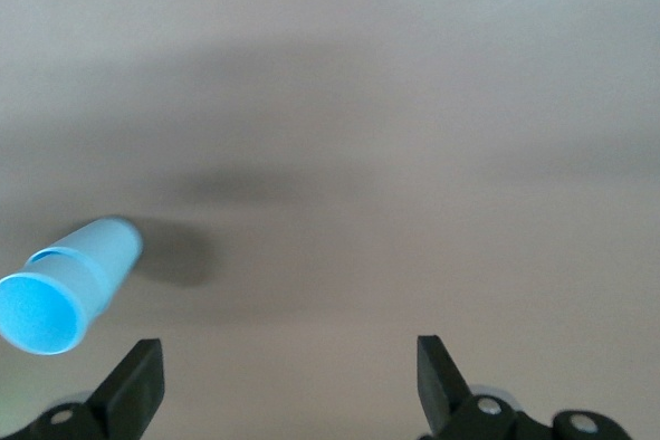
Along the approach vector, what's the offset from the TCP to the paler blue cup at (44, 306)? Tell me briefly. Roughly 7.0 in.
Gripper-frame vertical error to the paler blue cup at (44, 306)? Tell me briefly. You'd move 2.3 in down.
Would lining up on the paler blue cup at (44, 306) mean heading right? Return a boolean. false
